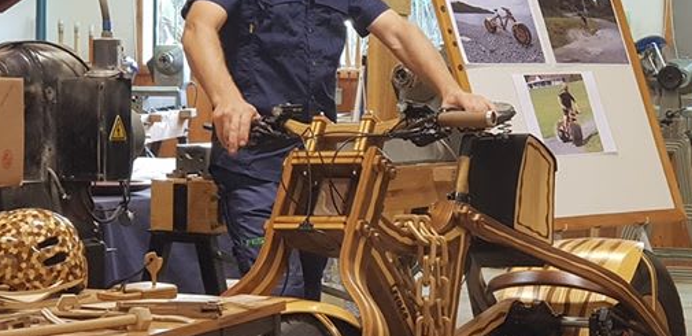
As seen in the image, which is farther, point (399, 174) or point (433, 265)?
point (399, 174)

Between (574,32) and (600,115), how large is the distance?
12.2 inches

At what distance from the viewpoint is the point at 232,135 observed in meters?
3.09

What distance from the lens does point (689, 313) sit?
7.64m

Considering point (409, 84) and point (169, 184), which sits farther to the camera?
point (409, 84)

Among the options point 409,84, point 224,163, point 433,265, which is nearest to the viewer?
point 433,265

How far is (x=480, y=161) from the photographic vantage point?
3.82 metres

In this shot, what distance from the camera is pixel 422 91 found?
5.64 m

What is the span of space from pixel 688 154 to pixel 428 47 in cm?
430

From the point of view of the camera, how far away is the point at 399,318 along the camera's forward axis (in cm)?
305

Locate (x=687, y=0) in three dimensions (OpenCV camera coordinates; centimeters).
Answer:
(207, -101, 927)

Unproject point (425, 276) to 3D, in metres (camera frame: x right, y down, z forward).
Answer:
(0.16, 0.22, 3.16)

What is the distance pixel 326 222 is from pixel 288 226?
0.08 m

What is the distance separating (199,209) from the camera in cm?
437

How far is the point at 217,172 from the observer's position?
3.81 metres

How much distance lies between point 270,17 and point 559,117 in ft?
4.45

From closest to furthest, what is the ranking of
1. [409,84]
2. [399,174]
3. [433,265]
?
[433,265], [399,174], [409,84]

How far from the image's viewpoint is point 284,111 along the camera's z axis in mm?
3097

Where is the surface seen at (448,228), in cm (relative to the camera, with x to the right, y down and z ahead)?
(22, 13, 333)

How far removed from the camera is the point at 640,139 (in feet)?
16.8

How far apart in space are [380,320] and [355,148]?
0.36m

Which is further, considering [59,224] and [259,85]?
[259,85]

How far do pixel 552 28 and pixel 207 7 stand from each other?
1.65 metres
